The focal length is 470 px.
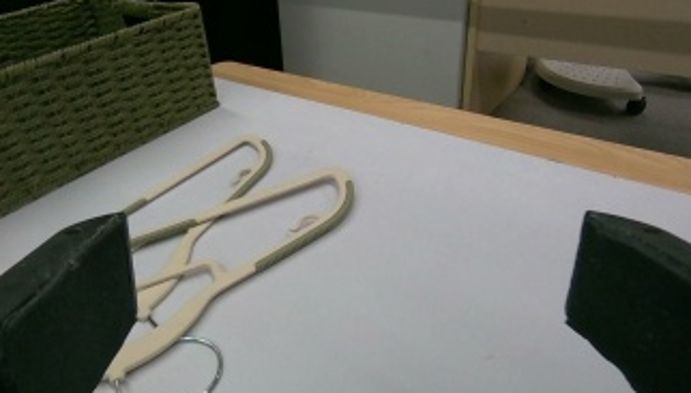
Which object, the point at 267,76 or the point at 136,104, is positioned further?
the point at 267,76

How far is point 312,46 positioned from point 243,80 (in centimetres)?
123.6

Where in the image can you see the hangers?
(219, 233)

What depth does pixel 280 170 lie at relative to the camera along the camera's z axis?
17.28 inches

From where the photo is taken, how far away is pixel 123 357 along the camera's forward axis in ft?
0.89

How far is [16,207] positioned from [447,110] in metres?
0.46

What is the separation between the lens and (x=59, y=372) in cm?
6.2

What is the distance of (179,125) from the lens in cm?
53.0

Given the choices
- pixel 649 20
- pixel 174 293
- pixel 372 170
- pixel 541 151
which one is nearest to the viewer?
pixel 174 293

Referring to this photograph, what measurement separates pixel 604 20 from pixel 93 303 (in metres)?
1.49

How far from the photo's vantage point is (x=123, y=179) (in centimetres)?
44.4

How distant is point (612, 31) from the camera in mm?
1279

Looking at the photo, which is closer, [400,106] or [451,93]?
[400,106]

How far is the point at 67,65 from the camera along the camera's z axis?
1.348 ft

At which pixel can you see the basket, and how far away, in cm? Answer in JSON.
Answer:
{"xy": [16, 93], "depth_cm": 38.2}

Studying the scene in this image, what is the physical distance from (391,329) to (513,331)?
2.76 inches

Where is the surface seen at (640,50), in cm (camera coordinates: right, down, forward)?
(76.0, -37.8, 126.6)

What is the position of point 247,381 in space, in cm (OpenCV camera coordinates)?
(-5.5, 10.4, 25.9)

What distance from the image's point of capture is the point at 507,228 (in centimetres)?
35.2
